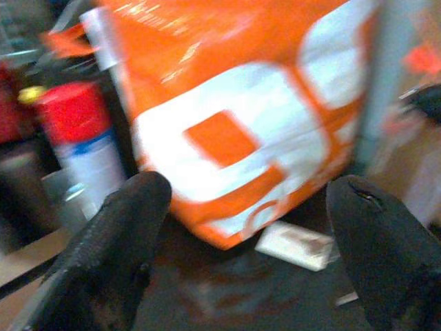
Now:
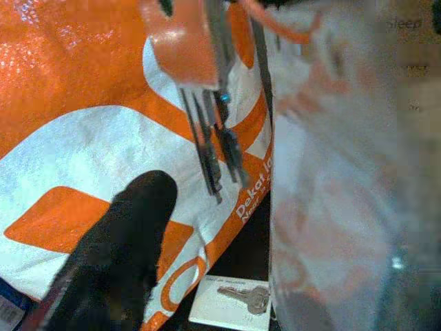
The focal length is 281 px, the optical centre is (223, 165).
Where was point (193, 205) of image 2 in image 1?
[290, 159]
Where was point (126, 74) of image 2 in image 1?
[290, 48]
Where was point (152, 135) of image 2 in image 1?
[287, 96]
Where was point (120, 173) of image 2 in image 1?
[261, 115]
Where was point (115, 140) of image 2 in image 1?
[267, 91]
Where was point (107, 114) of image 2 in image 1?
[270, 71]
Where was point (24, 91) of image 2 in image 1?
[234, 42]
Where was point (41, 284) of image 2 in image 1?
[182, 178]
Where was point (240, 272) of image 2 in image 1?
[301, 227]
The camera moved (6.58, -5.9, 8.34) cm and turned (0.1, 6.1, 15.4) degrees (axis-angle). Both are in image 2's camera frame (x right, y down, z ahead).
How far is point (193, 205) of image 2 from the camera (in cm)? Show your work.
Same point in image 1: (290, 159)
Lens distortion: small
With the camera's turn undone = (290, 159) rotated by (-0.1, -6.1, -15.4) degrees = (256, 146)
Shift in x = 256 − 193 = 63 px
Pixels from centre = 256 − 223 = 33 px
Depth = (focal length × move right − pixels from centre × move ahead) / shift = (281 × 6.58 − 33 × 8.34) / 63 = (1848.98 − 275.22) / 63 = 1573.76 / 63 = 25.0 cm
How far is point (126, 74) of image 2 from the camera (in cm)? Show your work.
Same point in image 1: (290, 48)
Lens distortion: small
With the camera's turn undone = (290, 48) rotated by (-0.1, -6.1, -15.4) degrees = (227, 41)
Shift in x = 227 − 126 = 101 px
Pixels from centre = 227 − 223 = 4 px
Depth = (focal length × move right − pixels from centre × move ahead) / shift = (281 × 6.58 − 4 × 8.34) / 101 = (1848.98 − 33.36) / 101 = 1815.62 / 101 = 18.0 cm
